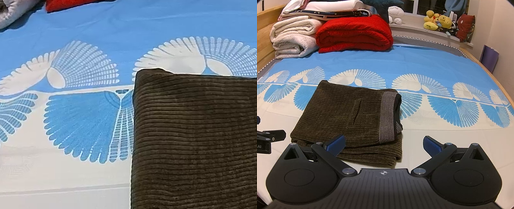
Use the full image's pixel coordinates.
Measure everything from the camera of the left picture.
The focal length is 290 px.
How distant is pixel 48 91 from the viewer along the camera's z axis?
0.53 m

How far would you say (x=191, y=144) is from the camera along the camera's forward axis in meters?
0.33

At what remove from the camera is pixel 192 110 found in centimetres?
35.6

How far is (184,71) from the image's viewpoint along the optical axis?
50.8 centimetres

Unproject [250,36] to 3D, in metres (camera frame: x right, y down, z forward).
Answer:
(0.258, -0.157, 0.579)

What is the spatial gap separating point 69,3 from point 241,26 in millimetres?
496

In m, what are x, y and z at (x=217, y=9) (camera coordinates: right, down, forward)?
(0.218, -0.255, 0.697)

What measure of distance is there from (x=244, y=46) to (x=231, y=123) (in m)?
0.28

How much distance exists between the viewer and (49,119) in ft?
1.54

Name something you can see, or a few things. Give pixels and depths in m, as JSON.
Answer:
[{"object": "sheet", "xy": [11, 187], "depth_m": 0.377}]

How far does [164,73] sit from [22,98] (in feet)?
0.93

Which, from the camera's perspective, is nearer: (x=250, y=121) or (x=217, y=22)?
(x=250, y=121)

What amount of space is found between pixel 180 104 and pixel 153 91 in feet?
0.14

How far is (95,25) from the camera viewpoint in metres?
0.70

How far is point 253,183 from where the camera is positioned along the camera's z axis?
0.877ft

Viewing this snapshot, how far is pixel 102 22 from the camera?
0.71m

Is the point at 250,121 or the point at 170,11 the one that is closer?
the point at 250,121

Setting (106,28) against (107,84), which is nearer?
(107,84)
